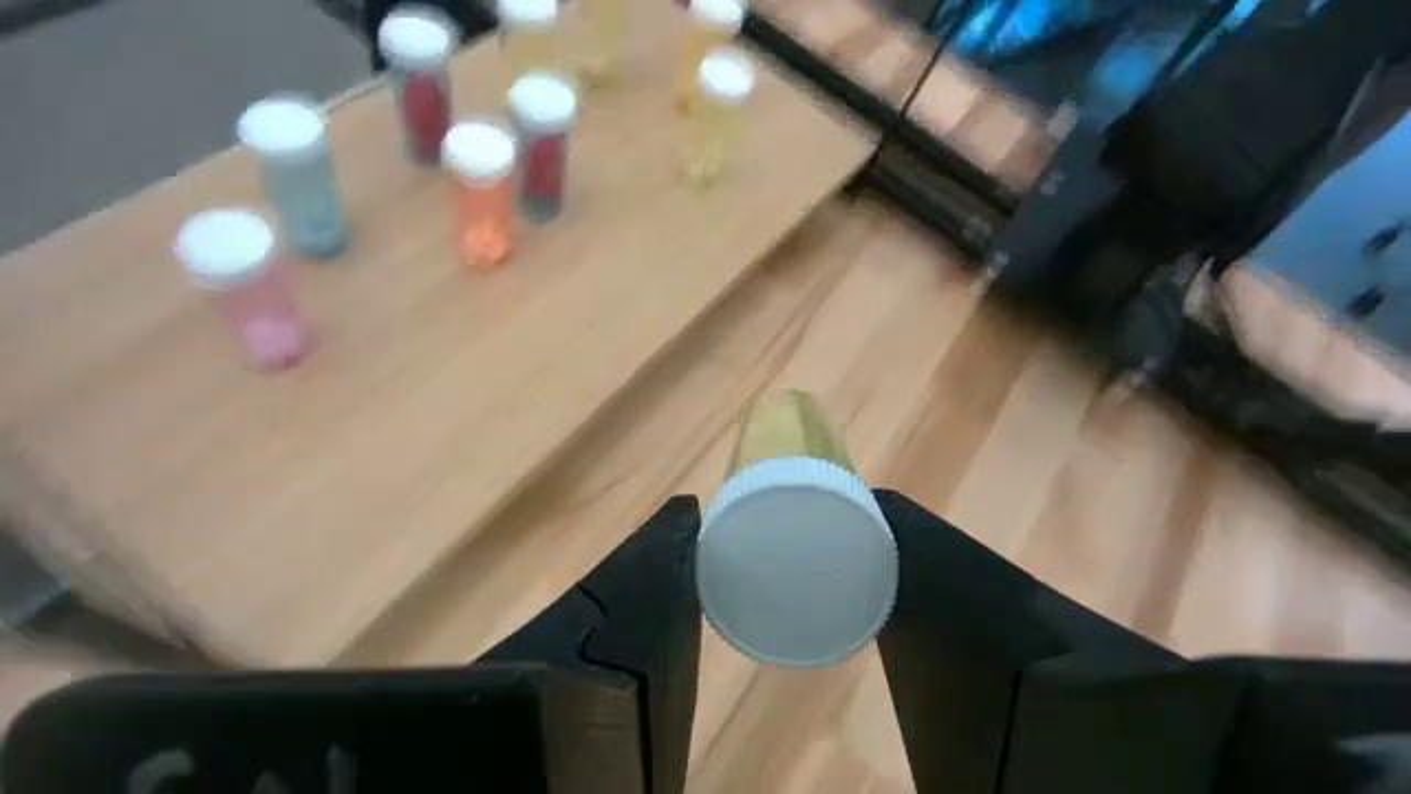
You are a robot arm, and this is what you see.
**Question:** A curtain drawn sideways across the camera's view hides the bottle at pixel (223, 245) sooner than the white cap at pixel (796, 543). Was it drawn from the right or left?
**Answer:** left

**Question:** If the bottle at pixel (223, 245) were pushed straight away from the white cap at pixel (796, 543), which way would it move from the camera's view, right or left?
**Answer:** left

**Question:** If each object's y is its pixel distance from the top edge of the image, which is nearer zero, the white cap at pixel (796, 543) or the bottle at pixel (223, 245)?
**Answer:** the bottle

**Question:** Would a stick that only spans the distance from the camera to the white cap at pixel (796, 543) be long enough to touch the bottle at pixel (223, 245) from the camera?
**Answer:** no

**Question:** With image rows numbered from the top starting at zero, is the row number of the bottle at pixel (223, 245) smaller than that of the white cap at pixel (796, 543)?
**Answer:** yes

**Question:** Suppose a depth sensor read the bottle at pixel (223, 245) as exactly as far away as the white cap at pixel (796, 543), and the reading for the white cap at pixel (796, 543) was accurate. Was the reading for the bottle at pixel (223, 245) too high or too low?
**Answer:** too low

